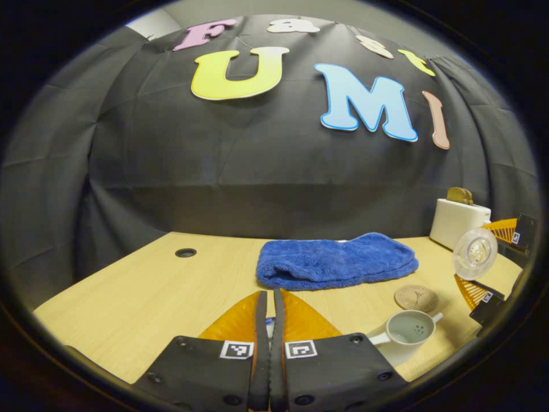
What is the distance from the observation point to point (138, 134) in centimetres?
47.4

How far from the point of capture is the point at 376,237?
45.4 centimetres

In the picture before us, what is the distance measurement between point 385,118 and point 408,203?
35.5 centimetres

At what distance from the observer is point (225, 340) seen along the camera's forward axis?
6.3cm

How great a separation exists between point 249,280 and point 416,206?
64.9cm

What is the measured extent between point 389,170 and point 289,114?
0.39m

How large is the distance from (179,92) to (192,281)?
2.181 feet

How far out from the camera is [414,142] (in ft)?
1.63

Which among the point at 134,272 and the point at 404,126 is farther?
the point at 404,126

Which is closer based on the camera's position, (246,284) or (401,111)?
(246,284)

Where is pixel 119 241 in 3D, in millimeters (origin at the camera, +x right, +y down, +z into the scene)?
(-583, 148, 495)

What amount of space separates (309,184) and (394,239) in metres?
0.39

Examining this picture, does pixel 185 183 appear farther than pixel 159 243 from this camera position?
Yes

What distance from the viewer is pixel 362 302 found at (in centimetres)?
24.4

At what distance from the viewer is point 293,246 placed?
436 millimetres

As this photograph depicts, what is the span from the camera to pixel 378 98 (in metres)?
0.48

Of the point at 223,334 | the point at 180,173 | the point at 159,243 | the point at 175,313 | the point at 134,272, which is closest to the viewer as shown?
the point at 223,334

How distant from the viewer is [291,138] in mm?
513

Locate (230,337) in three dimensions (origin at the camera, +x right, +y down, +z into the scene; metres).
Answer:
(-0.022, 0.076, 0.068)

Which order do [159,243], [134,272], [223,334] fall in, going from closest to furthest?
[223,334] < [134,272] < [159,243]

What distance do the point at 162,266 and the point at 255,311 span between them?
13.47 inches

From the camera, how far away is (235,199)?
21.35 inches

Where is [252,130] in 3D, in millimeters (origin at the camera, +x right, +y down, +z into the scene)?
(-65, -259, 508)
